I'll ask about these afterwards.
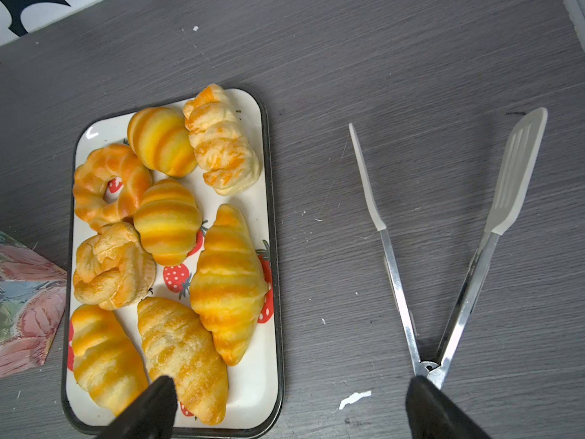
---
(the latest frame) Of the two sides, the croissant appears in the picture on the left.
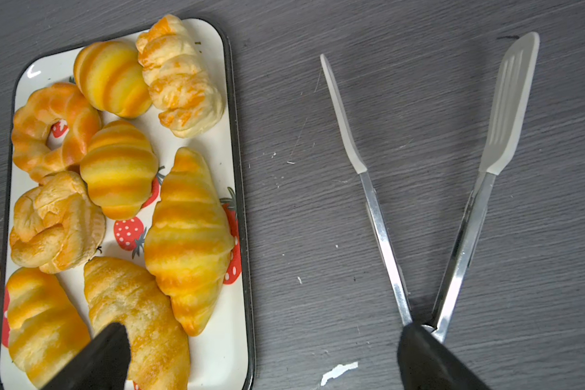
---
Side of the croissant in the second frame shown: left.
